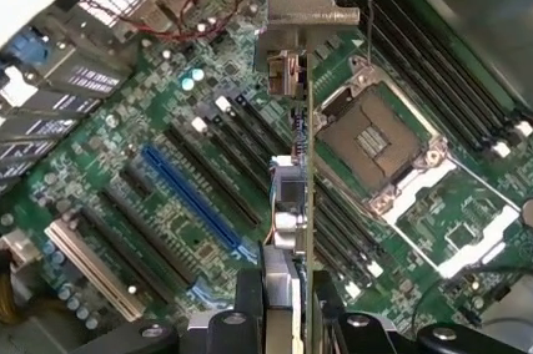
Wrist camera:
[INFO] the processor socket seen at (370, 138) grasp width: 63 mm
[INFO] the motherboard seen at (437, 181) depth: 322 mm
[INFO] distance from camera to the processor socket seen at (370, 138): 332 mm
